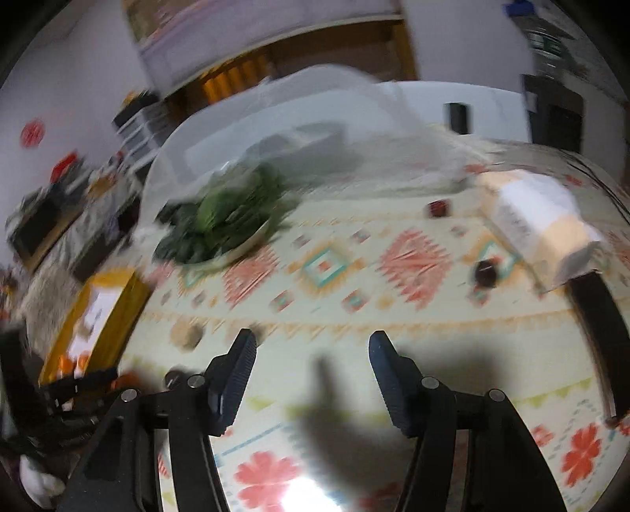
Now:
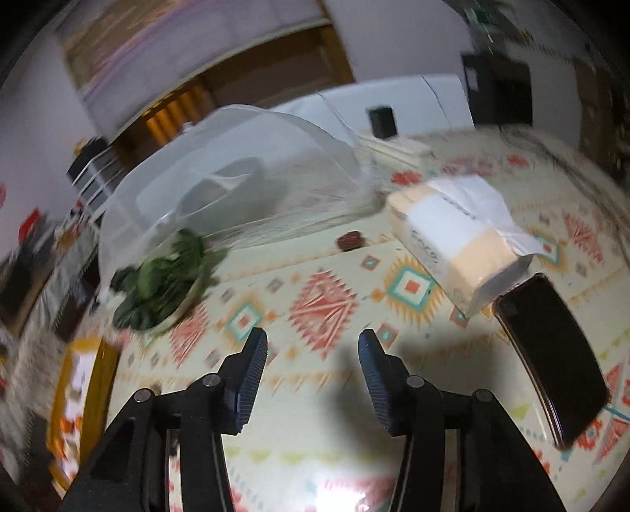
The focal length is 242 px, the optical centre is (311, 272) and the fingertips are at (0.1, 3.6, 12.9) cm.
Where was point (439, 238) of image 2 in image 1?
[530, 214]
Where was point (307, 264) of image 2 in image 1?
[395, 222]
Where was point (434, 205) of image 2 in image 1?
[523, 187]
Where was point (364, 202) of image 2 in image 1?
[452, 178]
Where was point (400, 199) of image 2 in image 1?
[492, 178]
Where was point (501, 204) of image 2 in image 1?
[574, 201]
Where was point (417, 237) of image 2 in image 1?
[509, 211]
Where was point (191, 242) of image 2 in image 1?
[268, 179]
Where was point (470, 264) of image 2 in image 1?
[557, 239]
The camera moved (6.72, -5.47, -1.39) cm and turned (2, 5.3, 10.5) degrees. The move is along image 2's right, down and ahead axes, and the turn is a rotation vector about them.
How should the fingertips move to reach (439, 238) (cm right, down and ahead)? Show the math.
In image 1: (530, 214)
Lens distortion: too large to triangulate
Depth by eye ≈ 18.1 cm
Right of the camera ≈ 10.7 cm
Down from the camera ≈ -2.8 cm
From the fingertips = (right, down, depth) - fingertips = (10.7, -2.8, 18.1) - (0.1, 3.6, 12.9) = (10.6, -6.4, 5.2) cm
Between the fingers? no
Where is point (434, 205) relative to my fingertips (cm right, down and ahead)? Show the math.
In image 1: (523, 187)
Lens distortion: too large to triangulate
Depth by eye ≈ 19.9 cm
Right of the camera ≈ 11.5 cm
Down from the camera ≈ -6.2 cm
From the fingertips = (right, down, depth) - fingertips = (11.5, -6.2, 19.9) - (0.1, 3.6, 12.9) = (11.4, -9.8, 7.0) cm
Between the fingers? no
